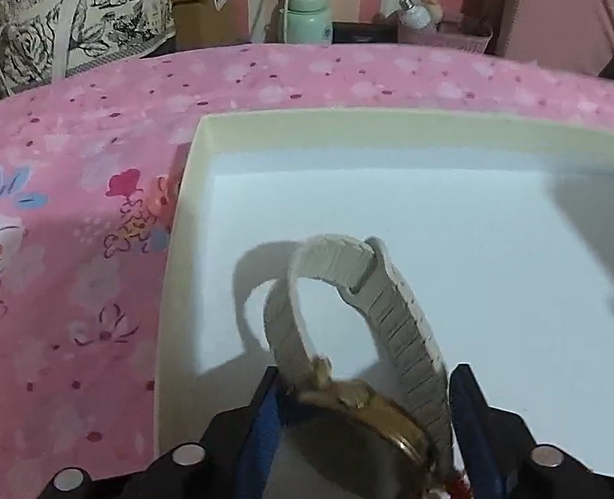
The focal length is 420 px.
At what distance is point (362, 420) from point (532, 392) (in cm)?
8.2

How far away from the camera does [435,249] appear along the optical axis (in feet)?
0.540

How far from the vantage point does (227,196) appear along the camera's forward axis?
178 mm

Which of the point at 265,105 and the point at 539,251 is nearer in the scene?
the point at 539,251

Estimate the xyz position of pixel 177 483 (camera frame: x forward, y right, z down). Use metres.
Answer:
(0.064, -0.025, 0.041)

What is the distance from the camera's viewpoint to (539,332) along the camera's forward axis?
14.2 centimetres

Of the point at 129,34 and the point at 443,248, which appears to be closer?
the point at 443,248

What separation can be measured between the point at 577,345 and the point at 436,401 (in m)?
0.078

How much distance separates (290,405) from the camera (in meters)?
0.099

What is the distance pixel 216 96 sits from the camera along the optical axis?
223 millimetres

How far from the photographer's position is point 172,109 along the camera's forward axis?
8.59 inches

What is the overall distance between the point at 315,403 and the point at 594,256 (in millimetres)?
154

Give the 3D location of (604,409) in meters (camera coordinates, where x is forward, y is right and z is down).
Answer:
(0.122, 0.112, 0.061)

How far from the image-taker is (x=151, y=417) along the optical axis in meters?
0.127

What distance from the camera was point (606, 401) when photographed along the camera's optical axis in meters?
0.124

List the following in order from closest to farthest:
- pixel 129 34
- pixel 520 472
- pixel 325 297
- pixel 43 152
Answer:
pixel 520 472 < pixel 325 297 < pixel 43 152 < pixel 129 34

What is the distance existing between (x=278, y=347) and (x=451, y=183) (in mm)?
118

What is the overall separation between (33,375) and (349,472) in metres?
0.122

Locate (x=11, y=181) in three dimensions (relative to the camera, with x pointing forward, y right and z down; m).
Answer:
(0.183, -0.161, -0.038)

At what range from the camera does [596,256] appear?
0.163 metres

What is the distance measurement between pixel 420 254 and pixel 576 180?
4.35 inches

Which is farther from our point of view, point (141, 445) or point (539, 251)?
point (539, 251)

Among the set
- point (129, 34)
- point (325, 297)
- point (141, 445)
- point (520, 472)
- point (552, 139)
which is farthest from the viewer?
point (129, 34)
